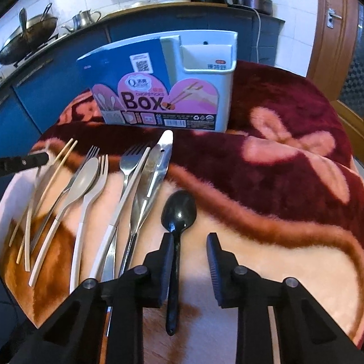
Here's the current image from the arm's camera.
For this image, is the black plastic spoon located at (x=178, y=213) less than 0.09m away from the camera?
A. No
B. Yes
A. No

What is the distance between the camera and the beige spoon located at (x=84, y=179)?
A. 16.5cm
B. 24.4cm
A. 16.5cm

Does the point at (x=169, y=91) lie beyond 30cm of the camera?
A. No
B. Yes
A. No

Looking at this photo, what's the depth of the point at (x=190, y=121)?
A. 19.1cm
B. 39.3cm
A. 19.1cm

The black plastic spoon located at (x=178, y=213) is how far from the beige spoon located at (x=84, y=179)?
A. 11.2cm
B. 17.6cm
A. 11.2cm

